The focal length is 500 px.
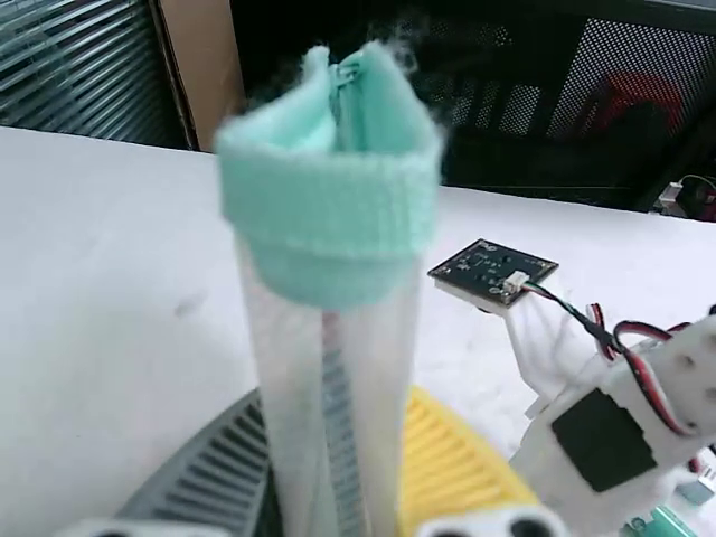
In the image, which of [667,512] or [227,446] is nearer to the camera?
[227,446]

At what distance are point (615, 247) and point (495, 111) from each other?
8.81 inches

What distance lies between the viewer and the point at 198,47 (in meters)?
1.183

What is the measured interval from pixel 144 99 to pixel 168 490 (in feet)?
3.672

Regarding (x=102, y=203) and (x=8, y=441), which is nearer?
(x=8, y=441)

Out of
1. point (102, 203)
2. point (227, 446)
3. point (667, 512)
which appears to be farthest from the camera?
point (102, 203)

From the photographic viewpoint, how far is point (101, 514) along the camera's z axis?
0.260 m

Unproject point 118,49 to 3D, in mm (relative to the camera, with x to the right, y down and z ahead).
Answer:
(-450, -410, 945)

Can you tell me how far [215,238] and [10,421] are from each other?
20.2cm

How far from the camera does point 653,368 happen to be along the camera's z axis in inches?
6.62

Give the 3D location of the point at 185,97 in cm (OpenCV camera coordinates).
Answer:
(-38.6, -38.1, 112.2)

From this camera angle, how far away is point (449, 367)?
0.356 meters

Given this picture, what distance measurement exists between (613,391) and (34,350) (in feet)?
1.117

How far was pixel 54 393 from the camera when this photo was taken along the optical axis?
1.020 ft

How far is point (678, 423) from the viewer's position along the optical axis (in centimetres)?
16.1

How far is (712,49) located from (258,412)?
1.965 feet

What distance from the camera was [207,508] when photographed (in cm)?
8.2

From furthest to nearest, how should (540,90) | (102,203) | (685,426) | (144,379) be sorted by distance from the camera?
(540,90)
(102,203)
(144,379)
(685,426)

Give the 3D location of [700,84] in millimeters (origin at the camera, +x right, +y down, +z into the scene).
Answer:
(363, -197, 535)

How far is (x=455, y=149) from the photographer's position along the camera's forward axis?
0.654 m

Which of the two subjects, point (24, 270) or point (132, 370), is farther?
point (24, 270)

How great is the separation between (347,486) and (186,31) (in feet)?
3.984

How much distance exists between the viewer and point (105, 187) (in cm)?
48.1
